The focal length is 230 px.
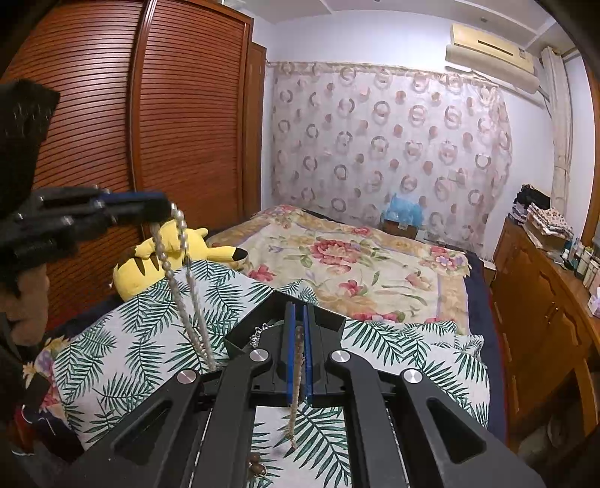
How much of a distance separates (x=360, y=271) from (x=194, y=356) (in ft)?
2.875

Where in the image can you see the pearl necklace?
(180, 278)

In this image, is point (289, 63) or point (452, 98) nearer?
point (452, 98)

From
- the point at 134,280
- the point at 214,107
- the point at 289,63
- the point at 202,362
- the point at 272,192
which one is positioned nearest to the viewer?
the point at 202,362

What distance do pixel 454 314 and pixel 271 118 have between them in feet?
7.552

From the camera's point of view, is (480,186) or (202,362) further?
(480,186)

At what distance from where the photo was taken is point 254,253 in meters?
1.107

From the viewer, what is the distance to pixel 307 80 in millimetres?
1758

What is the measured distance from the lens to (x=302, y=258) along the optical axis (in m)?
1.129

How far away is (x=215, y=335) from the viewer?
1.159 ft

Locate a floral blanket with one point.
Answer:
(349, 255)

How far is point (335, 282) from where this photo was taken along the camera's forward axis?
37.83 inches

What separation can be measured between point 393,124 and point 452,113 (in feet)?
1.815

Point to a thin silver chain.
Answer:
(254, 341)

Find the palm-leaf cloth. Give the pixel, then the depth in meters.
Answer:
(124,338), 0.314 meters

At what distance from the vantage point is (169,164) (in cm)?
91.0

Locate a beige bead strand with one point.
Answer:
[293, 416]

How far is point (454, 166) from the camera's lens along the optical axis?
1.519 m

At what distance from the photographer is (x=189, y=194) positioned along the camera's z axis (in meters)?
1.087

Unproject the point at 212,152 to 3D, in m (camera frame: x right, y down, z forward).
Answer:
(-0.476, -0.559, 1.132)

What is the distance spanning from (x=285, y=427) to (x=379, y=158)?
2.042 m

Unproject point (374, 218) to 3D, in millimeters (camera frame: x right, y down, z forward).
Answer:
(712, -329, 2074)
